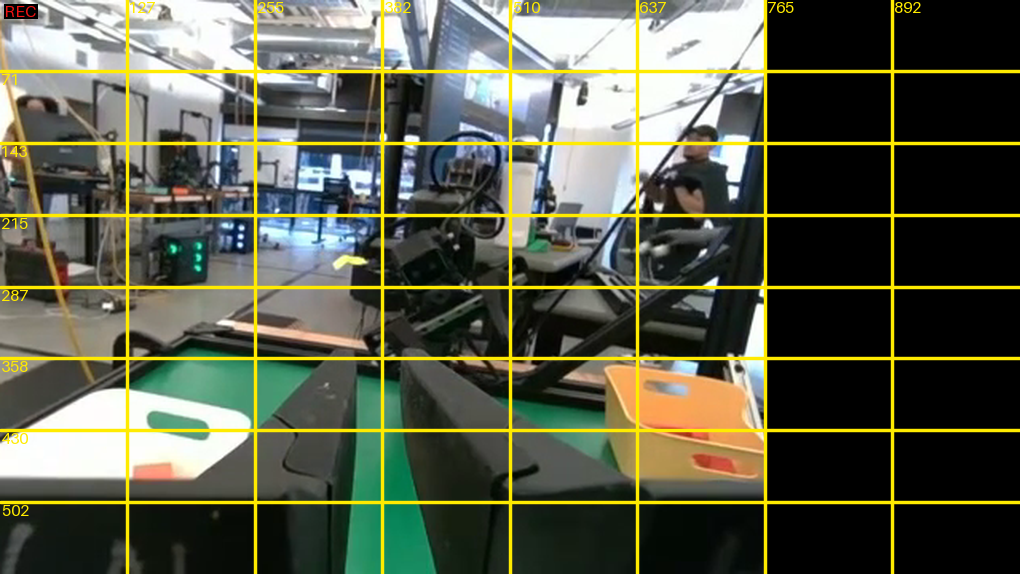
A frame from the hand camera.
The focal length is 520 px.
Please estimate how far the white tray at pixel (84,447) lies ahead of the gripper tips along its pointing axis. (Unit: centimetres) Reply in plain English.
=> In the pointing direction, the distance still to close between the jaws and the white tray at pixel (84,447) is 23.8 cm.
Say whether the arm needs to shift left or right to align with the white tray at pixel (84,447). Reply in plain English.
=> To grasp the white tray at pixel (84,447), the jaws have to slide left.
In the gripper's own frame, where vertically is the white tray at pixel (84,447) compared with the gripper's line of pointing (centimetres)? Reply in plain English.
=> In the end effector frame, the vertical misalignment between the approach axis and the white tray at pixel (84,447) is 19.5 cm down.
